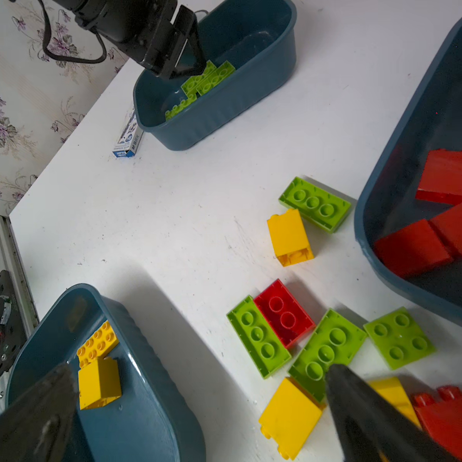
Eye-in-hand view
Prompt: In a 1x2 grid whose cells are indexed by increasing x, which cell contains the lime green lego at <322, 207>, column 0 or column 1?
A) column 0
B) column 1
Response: B

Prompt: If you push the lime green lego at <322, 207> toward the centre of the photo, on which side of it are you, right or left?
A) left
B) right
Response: B

